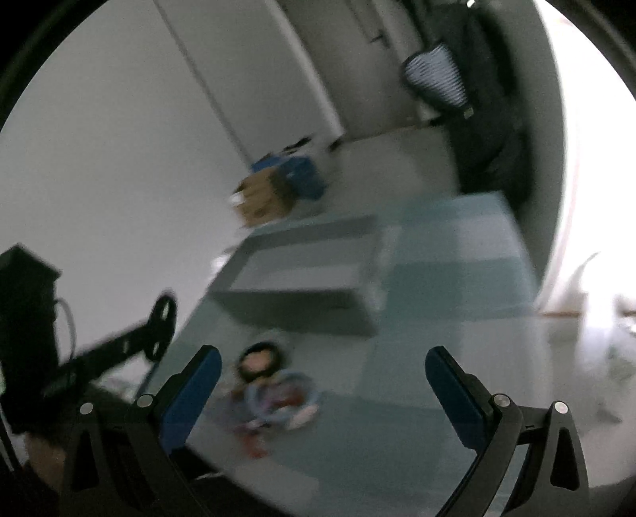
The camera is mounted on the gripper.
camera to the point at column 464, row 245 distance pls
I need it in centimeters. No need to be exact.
Around 23 cm
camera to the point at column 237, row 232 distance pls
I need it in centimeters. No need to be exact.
Around 126 cm
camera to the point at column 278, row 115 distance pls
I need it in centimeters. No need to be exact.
Around 152 cm
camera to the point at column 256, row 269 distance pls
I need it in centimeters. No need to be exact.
Around 32 cm
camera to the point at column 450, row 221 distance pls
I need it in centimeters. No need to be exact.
Around 26 cm
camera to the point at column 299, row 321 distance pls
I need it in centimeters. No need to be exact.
Around 22 cm
